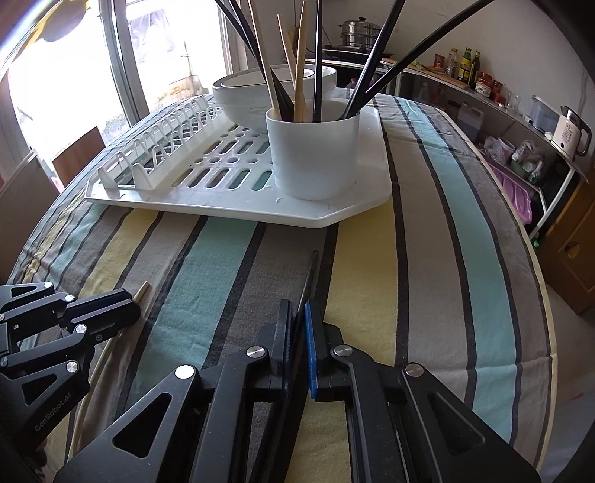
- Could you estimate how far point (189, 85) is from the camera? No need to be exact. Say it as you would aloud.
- Two hundred forty-three centimetres
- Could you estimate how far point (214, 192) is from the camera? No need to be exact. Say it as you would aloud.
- Eighteen centimetres
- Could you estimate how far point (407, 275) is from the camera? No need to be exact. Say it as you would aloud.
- Fourteen centimetres
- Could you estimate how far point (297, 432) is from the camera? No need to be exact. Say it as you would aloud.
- Nine centimetres
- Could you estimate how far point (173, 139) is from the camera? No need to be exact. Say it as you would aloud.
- Twenty-eight centimetres
